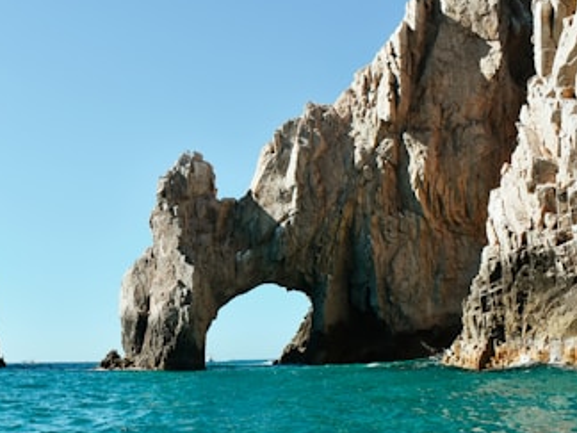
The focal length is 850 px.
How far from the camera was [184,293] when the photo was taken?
50.6 meters

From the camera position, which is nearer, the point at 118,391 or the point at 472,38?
the point at 118,391

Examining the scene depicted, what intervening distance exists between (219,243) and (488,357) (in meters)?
23.2

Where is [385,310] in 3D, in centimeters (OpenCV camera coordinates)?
(608, 602, 5540)

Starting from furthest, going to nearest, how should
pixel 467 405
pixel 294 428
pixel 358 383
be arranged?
pixel 358 383, pixel 467 405, pixel 294 428

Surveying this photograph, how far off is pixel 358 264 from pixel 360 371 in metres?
17.1

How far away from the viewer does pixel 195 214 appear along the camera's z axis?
55.4 metres

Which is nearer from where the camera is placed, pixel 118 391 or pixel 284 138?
pixel 118 391

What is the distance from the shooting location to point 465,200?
5641 cm

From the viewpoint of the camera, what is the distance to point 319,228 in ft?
189

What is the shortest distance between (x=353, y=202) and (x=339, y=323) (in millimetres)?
8091

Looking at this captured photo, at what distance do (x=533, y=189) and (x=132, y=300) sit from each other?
27002mm

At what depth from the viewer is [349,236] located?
5831cm

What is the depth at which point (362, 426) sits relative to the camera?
1690cm

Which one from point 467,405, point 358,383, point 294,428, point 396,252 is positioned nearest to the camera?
point 294,428

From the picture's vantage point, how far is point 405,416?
1872 cm

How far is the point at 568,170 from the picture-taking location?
35.5 metres

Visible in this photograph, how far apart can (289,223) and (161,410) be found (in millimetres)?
34518

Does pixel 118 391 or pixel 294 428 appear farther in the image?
pixel 118 391

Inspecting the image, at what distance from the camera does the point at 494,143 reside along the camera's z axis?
185 ft

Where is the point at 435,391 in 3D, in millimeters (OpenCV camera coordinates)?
(4264, 5136, 25753)

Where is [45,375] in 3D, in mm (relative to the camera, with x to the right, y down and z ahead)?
(-16010, 10491, 54698)

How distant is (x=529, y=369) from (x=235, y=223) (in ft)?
92.0
